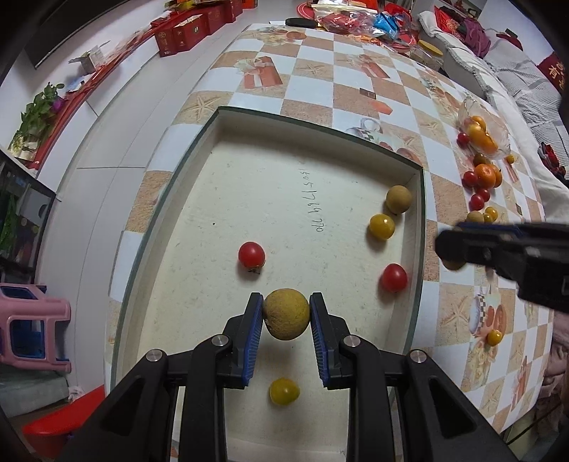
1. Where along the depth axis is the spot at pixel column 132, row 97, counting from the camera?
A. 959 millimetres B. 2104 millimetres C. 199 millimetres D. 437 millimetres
A
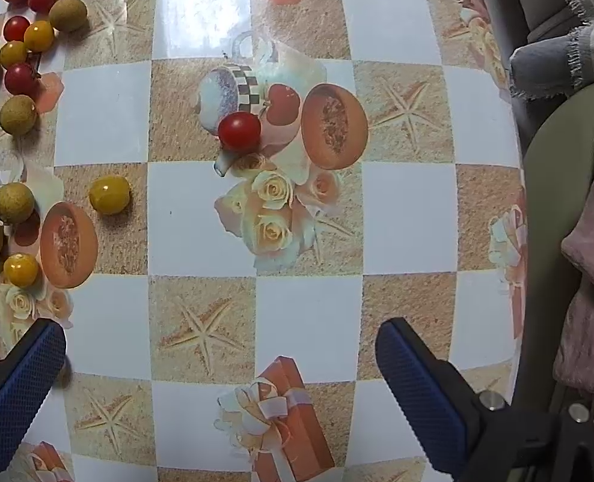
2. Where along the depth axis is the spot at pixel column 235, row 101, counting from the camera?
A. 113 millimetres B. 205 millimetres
B
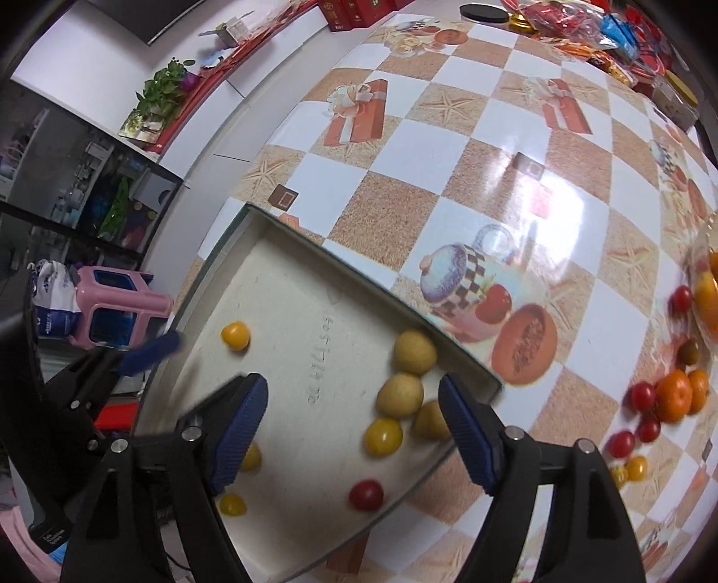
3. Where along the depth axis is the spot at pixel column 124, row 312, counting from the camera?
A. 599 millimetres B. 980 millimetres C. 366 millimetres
B
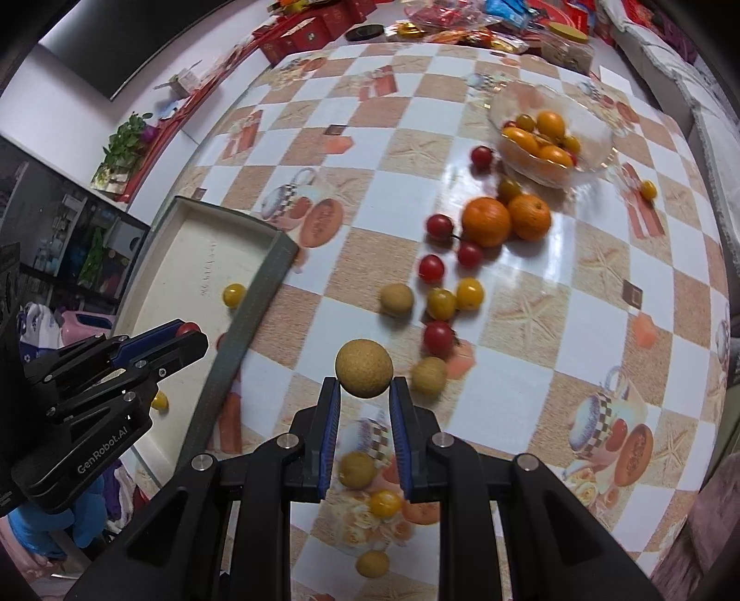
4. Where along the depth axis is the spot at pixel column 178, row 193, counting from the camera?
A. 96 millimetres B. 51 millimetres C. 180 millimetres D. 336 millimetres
D
